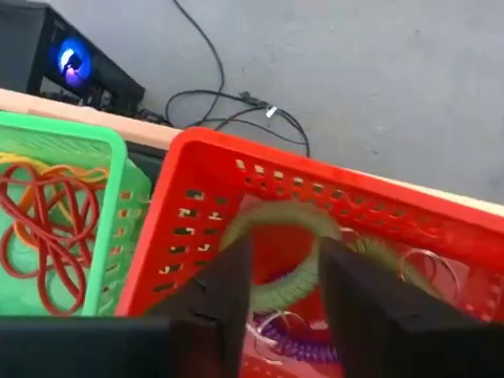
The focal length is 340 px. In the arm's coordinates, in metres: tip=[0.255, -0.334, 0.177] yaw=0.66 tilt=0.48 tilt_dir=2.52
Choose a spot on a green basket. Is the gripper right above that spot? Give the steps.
Green basket: at (32, 130)
Going straight down, the gripper lands at: (296, 242)
Gap right in the picture ≈ -0.087 m
Gap up in the picture ≈ 0.040 m
Picture right, in the arm's axes = (cos(yaw), sin(yaw)) = (cos(0.66), sin(0.66)) = (0.790, 0.613)
Picture up, in the arm's axes = (-sin(yaw), cos(yaw)) = (-0.613, 0.790)
Move = gap right × picture right + gap up × picture up = -0.087 × (0.790, 0.613) + 0.040 × (-0.613, 0.790) = (-0.093, -0.022) m
Goal = tip + move = (0.255, -0.334) + (-0.093, -0.022) = (0.162, -0.356) m
Length of the move = √((-0.093)² + (-0.022)²) = 0.096 m
Lined up (within 0.02 m)? 0.096 ≥ 0.02, so no
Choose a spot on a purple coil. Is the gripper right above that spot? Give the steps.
Purple coil: at (288, 341)
Going straight down, the gripper lands at: (296, 242)
Gap right in the picture ≈ -0.004 m
Gap up in the picture ≈ -0.043 m
Picture right, in the arm's axes = (cos(yaw), sin(yaw)) = (cos(0.66), sin(0.66)) = (0.790, 0.613)
Picture up, in the arm's axes = (-sin(yaw), cos(yaw)) = (-0.613, 0.790)
Move = gap right × picture right + gap up × picture up = -0.004 × (0.790, 0.613) + (-0.043) × (-0.613, 0.790) = (0.023, -0.036) m
Goal = tip + move = (0.255, -0.334) + (0.023, -0.036) = (0.278, -0.370) m
Length of the move = √(0.023² + (-0.036)²) = 0.043 m
Lined up (within 0.02 m)? 0.043 ≥ 0.02, so no
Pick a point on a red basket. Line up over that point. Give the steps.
Red basket: at (242, 179)
Going straight down, the gripper lands at: (296, 242)
Gap right in the picture ≈ -0.020 m
Gap up in the picture ≈ 0.026 m
Picture right, in the arm's axes = (cos(yaw), sin(yaw)) = (cos(0.66), sin(0.66)) = (0.790, 0.613)
Picture up, in the arm's axes = (-sin(yaw), cos(yaw)) = (-0.613, 0.790)
Move = gap right × picture right + gap up × picture up = -0.020 × (0.790, 0.613) + 0.026 × (-0.613, 0.790) = (-0.032, 0.008) m
Goal = tip + move = (0.255, -0.334) + (-0.032, 0.008) = (0.223, -0.326) m
Length of the move = √((-0.032)² + 0.008²) = 0.033 m
Lined up already (within 0.02 m)? 0.033 ≥ 0.02, so no
